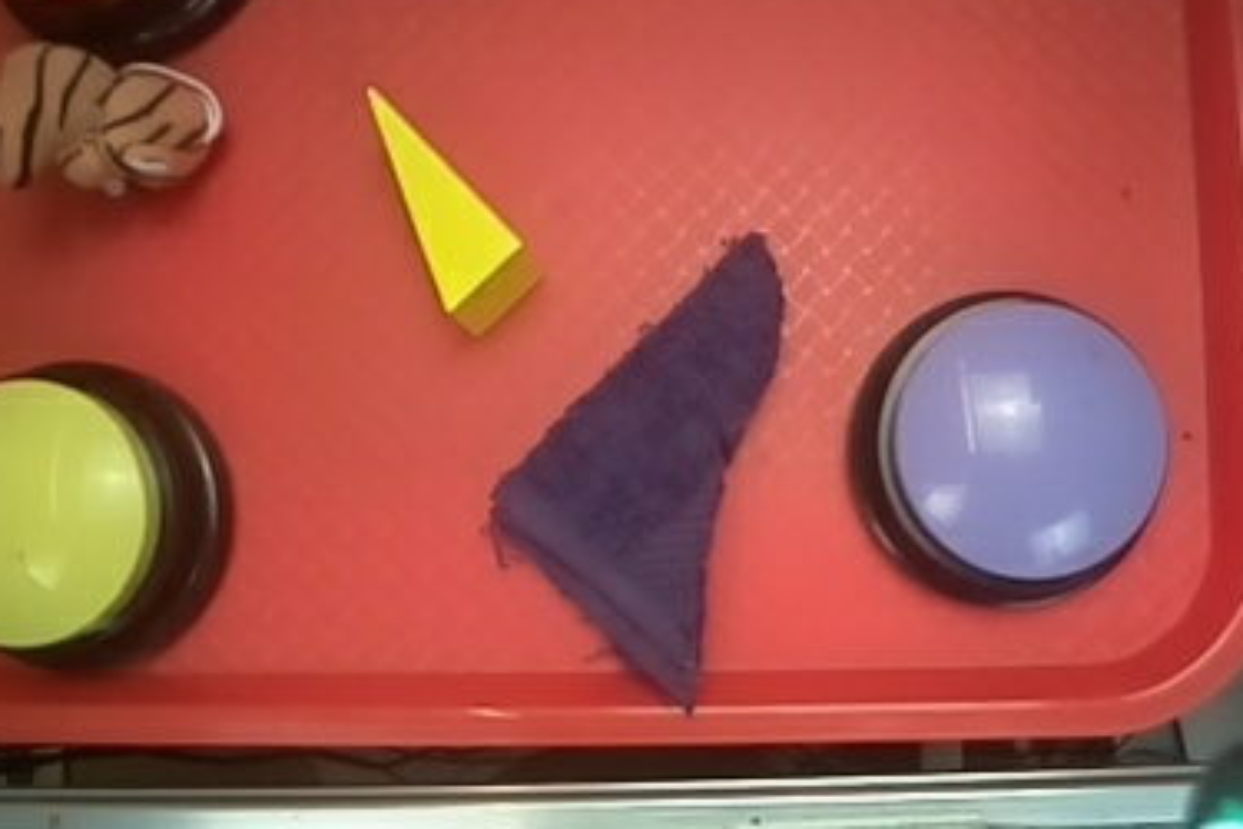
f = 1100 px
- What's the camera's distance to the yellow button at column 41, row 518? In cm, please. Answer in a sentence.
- Along the camera's viewing axis, the yellow button at column 41, row 518 is 27.0 centimetres out.
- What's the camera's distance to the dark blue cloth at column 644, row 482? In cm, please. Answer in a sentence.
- Along the camera's viewing axis, the dark blue cloth at column 644, row 482 is 29.3 centimetres out.
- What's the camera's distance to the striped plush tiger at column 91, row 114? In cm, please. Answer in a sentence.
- Along the camera's viewing axis, the striped plush tiger at column 91, row 114 is 27.5 centimetres out.
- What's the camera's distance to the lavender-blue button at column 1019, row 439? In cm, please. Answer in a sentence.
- Along the camera's viewing axis, the lavender-blue button at column 1019, row 439 is 28.1 centimetres out.
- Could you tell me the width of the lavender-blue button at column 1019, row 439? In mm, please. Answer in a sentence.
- In reality, the lavender-blue button at column 1019, row 439 is 76 millimetres wide.
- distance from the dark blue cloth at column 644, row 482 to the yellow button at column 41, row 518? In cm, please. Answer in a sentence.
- Measured in 3D, the distance from the dark blue cloth at column 644, row 482 to the yellow button at column 41, row 518 is 15.4 centimetres.
